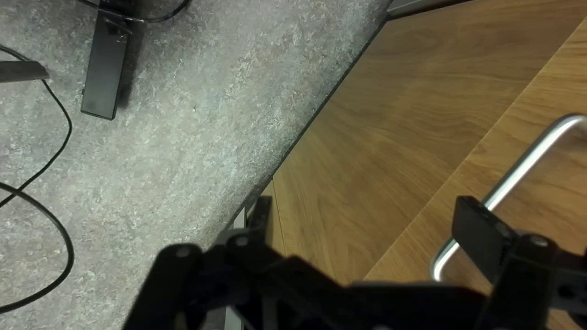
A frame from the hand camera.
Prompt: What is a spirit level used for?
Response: Checking whether a surface is level

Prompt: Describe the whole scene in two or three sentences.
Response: The camera looks at a mottled grey floor beside a piece of wood-look furniture with a curved metal handle. Black cables and a dark, bar-shaped object are on the left side. Black gripper parts, somewhat blurry, show along the bottom edge.

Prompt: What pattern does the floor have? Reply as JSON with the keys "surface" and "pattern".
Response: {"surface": "floor", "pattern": "mottled"}

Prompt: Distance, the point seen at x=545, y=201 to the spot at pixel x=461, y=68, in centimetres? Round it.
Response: 27

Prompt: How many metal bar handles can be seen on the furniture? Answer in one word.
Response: One

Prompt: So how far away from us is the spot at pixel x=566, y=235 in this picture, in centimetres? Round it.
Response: 16

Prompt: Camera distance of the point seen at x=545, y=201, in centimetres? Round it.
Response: 17

